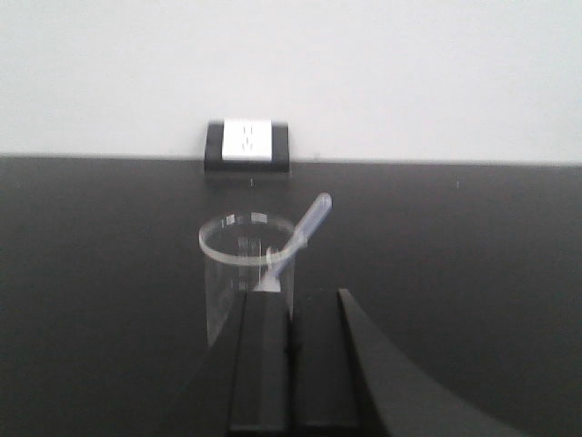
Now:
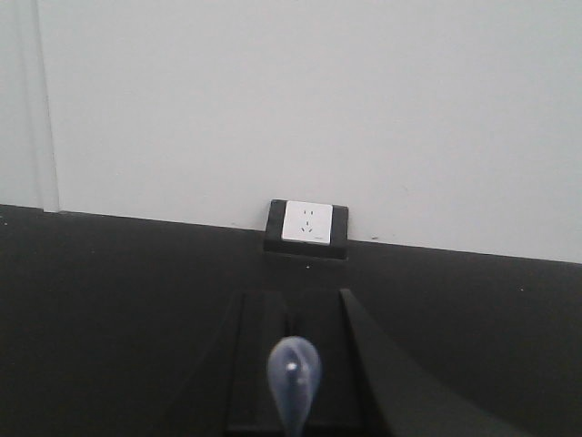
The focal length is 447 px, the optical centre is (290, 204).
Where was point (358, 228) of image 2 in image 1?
[300, 146]
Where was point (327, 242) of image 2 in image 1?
[269, 159]
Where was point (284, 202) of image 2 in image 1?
[221, 121]
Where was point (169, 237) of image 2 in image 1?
[102, 165]
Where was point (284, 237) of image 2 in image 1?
[224, 156]
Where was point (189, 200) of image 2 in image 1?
[121, 128]
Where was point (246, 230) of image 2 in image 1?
[186, 156]
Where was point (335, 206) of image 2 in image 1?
[274, 121]
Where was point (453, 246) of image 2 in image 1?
[392, 155]
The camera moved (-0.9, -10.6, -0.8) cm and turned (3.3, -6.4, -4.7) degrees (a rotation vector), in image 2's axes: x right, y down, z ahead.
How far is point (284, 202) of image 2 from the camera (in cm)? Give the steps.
In image 1: (221, 121)
Lens distortion: small
Corrected for the turn = (221, 121) rotated by (-3.3, 6.4, 4.7) degrees = (278, 145)
Disparity in y = 145 - 202 = -57 px
Pixels from centre = 145 - 204 = -59 px
Depth = (focal length * move down - pixels from centre * move ahead) / disparity = (447 * (-10.6) - (-59) * (-0.8)) / (-57) = (-4738.2 - 47.2) / (-57) = -4785.4 / (-57) = 84.0 cm
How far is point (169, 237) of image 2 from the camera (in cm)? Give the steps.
In image 1: (102, 165)
Lens distortion: small
Corrected for the turn = (102, 165) rotated by (-3.3, 6.4, 4.7) degrees = (162, 179)
Disparity in y = 179 - 237 = -58 px
Pixels from centre = 179 - 204 = -25 px
Depth = (focal length * move down - pixels from centre * move ahead) / disparity = (447 * (-10.6) - (-25) * (-0.8)) / (-58) = (-4738.2 - 20) / (-58) = -4758.2 / (-58) = 82.0 cm
